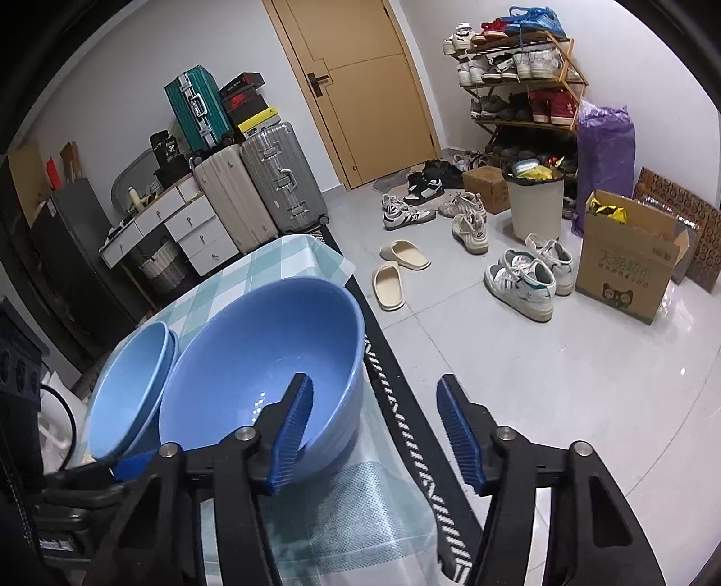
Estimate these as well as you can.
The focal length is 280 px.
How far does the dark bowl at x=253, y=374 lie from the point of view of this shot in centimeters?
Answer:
approximately 25.2 centimeters
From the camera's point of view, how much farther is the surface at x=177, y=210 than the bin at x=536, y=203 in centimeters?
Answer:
approximately 60.9 centimeters
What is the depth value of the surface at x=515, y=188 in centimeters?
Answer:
approximately 94.0 centimeters
